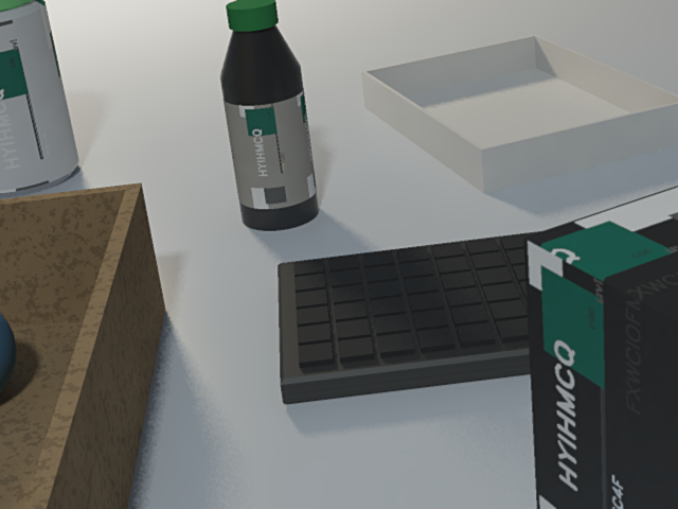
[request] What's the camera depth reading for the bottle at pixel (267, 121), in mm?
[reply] Approximately 712 mm.
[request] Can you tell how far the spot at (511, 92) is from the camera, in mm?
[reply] Its depth is about 928 mm.
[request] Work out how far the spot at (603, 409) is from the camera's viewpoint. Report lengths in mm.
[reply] It's about 279 mm away.
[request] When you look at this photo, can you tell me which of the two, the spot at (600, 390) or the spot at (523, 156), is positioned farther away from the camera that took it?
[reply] I'd go with the spot at (523, 156).
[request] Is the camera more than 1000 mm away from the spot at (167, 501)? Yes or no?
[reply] No
